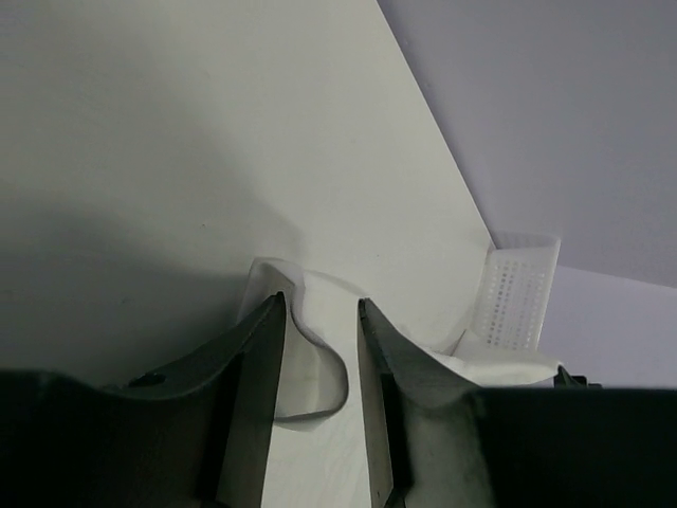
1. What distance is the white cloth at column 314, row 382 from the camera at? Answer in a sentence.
I'd estimate 20.3 centimetres.
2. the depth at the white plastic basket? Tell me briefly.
67.7 centimetres or so.
